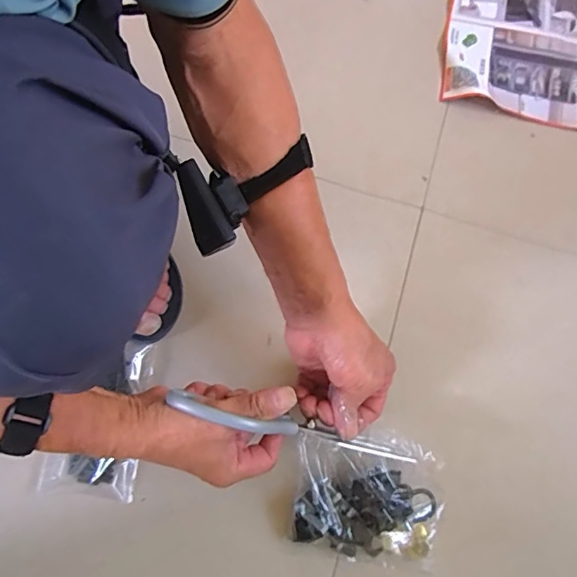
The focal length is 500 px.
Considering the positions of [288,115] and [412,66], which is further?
[412,66]

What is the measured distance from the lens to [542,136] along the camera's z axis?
0.620m

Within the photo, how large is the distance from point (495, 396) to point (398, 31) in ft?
1.592

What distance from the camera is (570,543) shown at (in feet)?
1.557

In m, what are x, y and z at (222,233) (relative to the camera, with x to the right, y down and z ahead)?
(-0.049, -0.041, 0.371)

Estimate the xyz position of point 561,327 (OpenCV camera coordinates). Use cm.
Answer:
(28.2, 4.0, 54.5)

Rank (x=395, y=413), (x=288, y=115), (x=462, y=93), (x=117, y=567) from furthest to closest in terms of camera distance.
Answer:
(x=462, y=93)
(x=395, y=413)
(x=117, y=567)
(x=288, y=115)

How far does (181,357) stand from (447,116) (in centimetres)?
43.1

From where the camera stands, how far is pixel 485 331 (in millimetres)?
538

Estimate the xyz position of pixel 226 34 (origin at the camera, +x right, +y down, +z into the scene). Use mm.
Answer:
(-42, -174, 336)

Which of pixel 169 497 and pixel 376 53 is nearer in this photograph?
pixel 169 497

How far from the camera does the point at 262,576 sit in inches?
17.69

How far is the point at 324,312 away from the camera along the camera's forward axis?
395 mm

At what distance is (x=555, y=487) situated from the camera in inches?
19.24

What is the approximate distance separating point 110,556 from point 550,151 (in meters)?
0.638

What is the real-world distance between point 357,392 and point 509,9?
0.593m

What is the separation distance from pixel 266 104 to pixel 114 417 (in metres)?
0.251

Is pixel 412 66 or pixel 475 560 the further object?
pixel 412 66

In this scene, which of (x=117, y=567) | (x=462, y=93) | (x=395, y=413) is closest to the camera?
(x=117, y=567)

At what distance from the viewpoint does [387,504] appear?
431 millimetres

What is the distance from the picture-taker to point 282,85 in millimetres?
368

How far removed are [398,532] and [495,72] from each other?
0.550 m

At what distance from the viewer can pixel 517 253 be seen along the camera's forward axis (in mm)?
572
